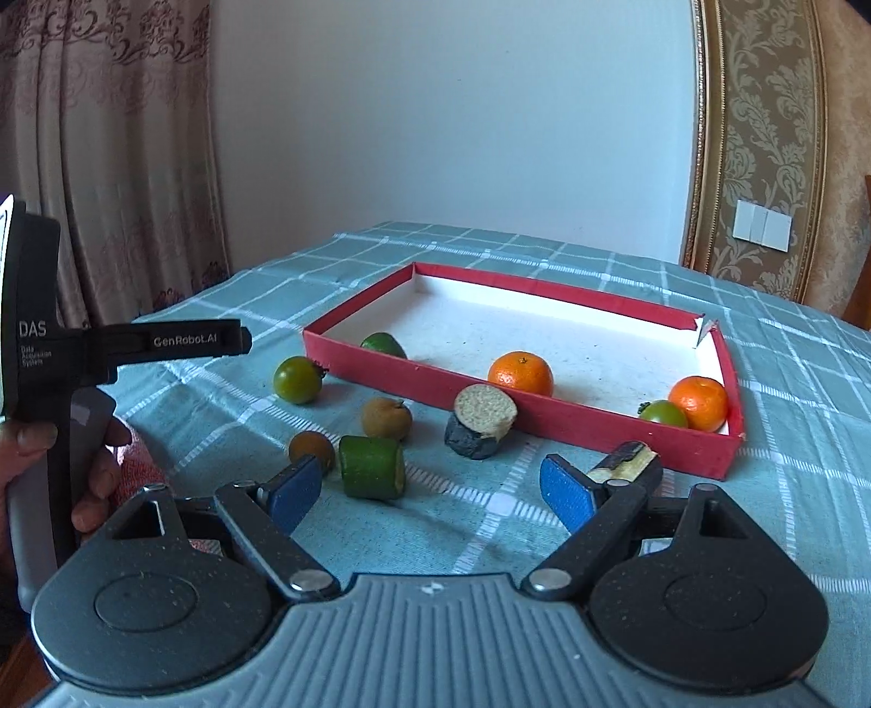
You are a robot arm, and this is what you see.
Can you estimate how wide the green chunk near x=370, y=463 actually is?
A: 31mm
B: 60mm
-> A
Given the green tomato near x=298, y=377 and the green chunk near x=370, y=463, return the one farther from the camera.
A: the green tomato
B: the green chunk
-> A
